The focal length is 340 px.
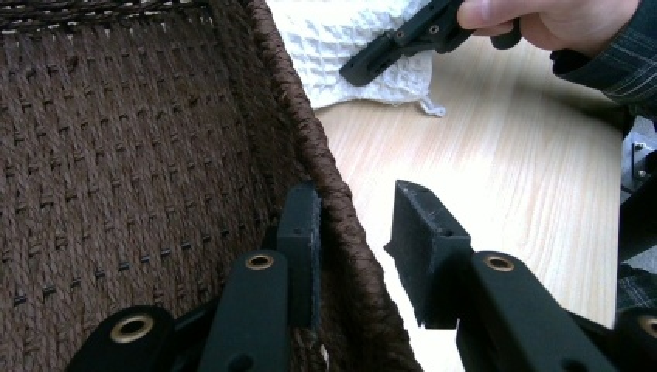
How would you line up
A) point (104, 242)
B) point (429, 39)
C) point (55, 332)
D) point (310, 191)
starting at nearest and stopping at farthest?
point (310, 191), point (55, 332), point (104, 242), point (429, 39)

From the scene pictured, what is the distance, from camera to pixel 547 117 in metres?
0.30

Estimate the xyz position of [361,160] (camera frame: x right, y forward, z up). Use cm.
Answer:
(2.4, 24.8, 1.9)

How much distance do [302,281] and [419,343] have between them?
15.0 centimetres

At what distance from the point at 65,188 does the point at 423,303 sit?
206 mm

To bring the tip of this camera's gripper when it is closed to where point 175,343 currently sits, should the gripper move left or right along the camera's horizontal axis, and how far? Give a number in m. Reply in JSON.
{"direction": "left", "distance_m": 0.037}

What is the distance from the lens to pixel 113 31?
23.9 cm

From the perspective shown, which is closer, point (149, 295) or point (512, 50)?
point (149, 295)

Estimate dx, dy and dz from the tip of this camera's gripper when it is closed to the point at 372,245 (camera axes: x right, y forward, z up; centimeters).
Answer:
(1.9, 10.6, -3.1)

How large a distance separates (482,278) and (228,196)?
0.552ft

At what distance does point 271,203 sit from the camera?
209 mm

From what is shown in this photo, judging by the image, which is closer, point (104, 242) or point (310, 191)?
point (310, 191)

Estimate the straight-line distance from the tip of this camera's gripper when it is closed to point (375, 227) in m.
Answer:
0.12

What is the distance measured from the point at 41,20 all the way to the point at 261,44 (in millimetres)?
184

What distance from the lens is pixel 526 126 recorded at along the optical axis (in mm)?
287

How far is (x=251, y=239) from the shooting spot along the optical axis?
19.9 centimetres

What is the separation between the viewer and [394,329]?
0.262 ft

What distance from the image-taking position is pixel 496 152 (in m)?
0.27

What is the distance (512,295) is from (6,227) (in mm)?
233

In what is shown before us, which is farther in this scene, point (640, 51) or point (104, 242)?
point (640, 51)

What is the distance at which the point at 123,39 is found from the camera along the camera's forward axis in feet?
0.78

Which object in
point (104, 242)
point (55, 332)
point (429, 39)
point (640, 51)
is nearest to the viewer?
point (55, 332)

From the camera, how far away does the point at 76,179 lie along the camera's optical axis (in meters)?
0.19

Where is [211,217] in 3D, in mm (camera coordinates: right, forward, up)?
(-69, 199, -19)

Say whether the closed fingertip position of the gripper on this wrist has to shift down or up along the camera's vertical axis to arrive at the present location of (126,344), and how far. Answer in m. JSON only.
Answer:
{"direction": "down", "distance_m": 0.018}

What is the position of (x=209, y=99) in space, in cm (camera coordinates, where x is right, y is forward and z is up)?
(-8.2, 23.2, 6.0)

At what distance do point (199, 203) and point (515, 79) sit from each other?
0.30m
